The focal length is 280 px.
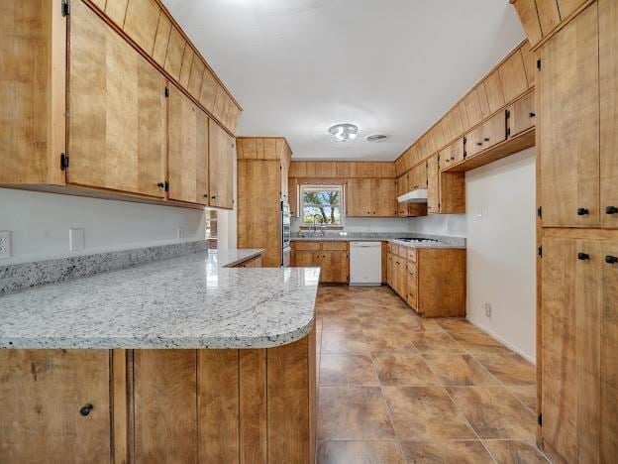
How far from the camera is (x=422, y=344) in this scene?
2.77 metres

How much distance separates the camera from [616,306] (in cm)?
108

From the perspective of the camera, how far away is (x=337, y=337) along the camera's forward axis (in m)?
2.92

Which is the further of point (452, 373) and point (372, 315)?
point (372, 315)

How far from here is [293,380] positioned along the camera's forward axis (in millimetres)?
801

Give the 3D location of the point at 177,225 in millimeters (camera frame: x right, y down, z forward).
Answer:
(-1169, -58, 2481)

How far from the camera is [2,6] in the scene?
100cm

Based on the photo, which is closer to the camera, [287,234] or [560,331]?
[560,331]

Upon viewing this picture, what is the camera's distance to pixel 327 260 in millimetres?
5317

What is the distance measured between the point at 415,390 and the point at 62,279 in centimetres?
226

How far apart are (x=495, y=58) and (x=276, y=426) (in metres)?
2.75

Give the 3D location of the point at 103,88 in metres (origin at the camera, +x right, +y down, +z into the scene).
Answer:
(-0.91, -0.63, 1.23)

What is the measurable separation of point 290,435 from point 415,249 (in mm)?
3191

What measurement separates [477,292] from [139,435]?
348 centimetres

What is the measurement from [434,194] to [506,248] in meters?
1.22

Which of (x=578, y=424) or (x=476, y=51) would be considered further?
(x=476, y=51)

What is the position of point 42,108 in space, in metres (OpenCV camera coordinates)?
(-0.97, -0.45, 1.01)

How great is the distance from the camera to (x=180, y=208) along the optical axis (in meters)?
2.52

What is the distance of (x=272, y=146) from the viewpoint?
4.08m

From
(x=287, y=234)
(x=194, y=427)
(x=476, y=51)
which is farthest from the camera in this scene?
(x=287, y=234)

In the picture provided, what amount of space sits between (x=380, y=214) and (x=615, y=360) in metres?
4.51

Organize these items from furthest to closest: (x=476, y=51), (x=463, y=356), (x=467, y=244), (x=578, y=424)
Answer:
1. (x=467, y=244)
2. (x=463, y=356)
3. (x=476, y=51)
4. (x=578, y=424)

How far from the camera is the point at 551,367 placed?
1384 mm
